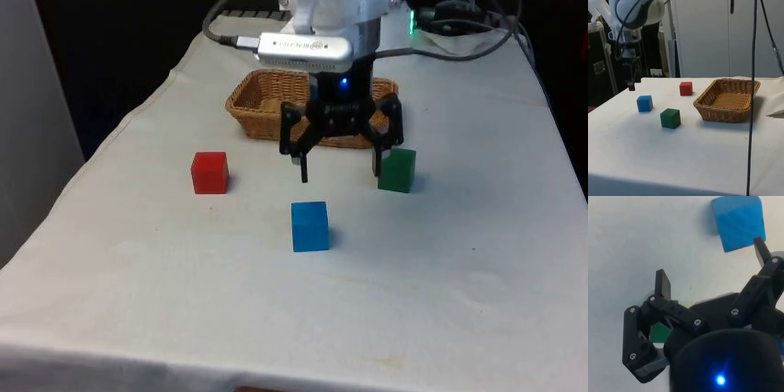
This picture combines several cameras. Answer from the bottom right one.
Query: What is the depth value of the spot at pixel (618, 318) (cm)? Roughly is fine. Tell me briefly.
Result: About 45 cm.
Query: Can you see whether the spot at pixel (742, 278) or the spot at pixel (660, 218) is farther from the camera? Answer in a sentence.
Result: I think the spot at pixel (742, 278).
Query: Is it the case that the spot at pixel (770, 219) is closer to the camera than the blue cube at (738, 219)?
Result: no
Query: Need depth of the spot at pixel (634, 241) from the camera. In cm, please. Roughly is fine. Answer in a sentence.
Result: It's about 36 cm away.
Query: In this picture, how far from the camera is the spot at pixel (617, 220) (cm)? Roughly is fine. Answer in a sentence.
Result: I'd say 34 cm.
